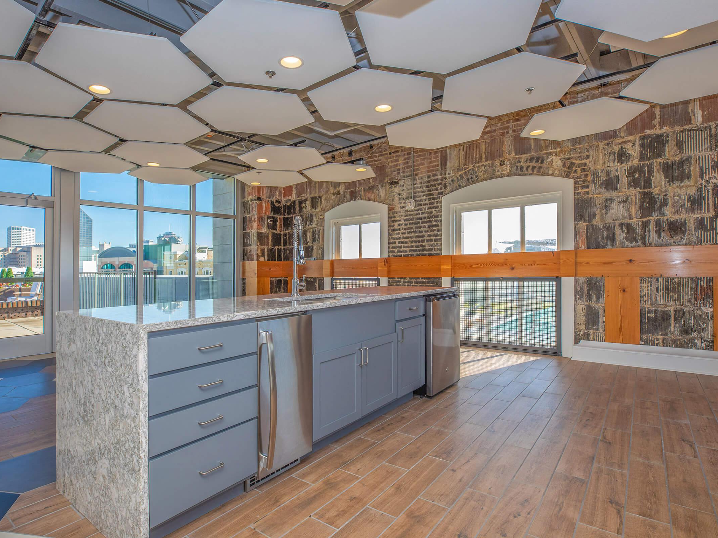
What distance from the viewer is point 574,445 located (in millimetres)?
2334

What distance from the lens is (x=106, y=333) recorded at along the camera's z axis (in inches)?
63.1

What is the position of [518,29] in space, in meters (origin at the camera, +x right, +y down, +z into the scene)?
(1.03, -1.54, 2.49)

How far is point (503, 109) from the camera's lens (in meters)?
3.79

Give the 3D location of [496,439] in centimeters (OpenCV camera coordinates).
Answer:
(86, 107, 243)

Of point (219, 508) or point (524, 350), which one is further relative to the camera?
point (524, 350)

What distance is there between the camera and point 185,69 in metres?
2.91

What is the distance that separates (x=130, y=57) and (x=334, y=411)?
2.73 meters

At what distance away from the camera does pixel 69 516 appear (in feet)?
5.65

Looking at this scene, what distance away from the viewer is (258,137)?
5.65m

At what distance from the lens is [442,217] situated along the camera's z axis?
5730 mm

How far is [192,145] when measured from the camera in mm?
5894

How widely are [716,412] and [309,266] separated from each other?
595cm

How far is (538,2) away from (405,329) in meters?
2.21

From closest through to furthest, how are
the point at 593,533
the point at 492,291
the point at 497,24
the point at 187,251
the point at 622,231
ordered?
the point at 593,533, the point at 497,24, the point at 622,231, the point at 492,291, the point at 187,251

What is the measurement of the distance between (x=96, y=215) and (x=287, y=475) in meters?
5.66

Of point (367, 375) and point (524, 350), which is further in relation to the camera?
point (524, 350)

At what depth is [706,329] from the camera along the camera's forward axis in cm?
399

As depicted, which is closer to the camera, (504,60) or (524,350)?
(504,60)

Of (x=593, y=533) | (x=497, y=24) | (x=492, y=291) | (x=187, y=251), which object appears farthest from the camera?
(x=187, y=251)

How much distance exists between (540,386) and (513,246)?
2.16m

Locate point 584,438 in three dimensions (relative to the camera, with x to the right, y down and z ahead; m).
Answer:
(1.41, 1.07, 2.43)

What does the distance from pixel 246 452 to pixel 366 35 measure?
2.56 metres
